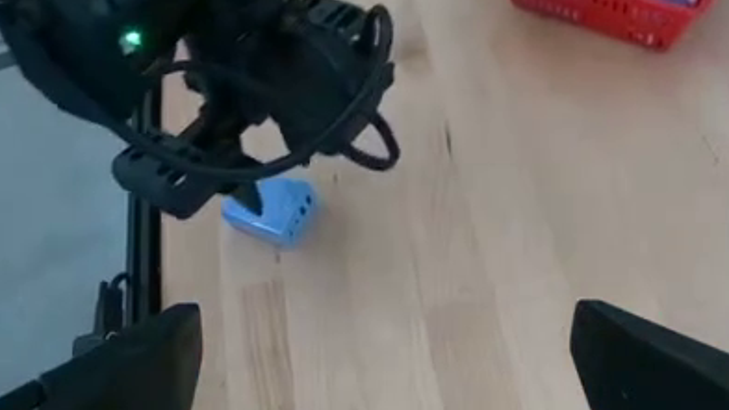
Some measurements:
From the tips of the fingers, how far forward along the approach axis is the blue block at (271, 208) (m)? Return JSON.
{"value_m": 0.313}
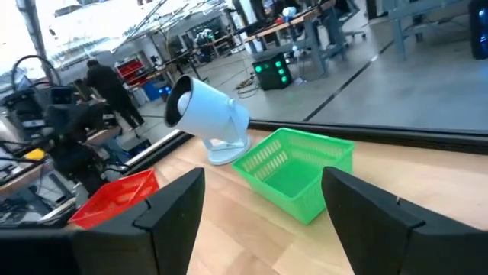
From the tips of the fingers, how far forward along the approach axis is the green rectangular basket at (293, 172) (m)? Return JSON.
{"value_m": 0.257}
